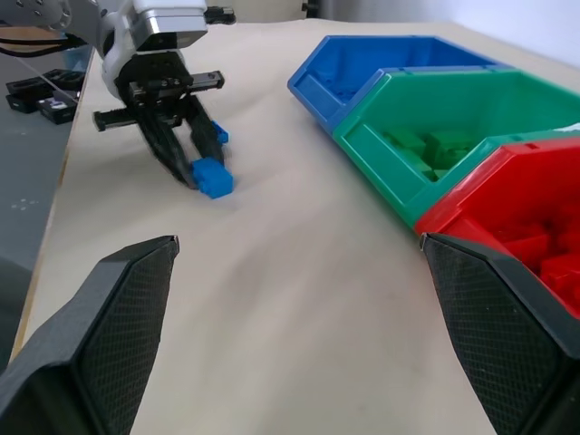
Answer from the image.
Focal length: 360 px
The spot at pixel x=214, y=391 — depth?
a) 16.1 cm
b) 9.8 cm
a
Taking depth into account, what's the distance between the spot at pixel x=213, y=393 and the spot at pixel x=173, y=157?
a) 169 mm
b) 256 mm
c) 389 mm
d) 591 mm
a
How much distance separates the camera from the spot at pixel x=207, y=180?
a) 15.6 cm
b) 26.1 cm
b
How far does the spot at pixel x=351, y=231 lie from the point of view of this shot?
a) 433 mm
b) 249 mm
b
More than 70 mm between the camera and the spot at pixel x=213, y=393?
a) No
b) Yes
b
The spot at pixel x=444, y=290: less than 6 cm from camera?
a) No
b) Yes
a
